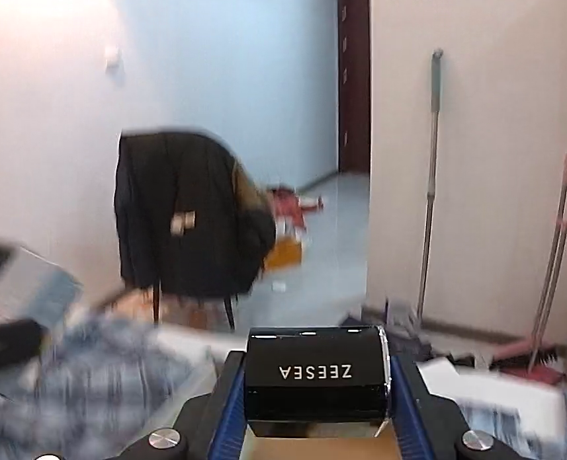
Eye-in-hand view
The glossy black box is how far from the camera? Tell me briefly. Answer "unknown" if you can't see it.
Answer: 0.10 m from the camera.
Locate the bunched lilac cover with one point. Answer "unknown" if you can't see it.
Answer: unknown
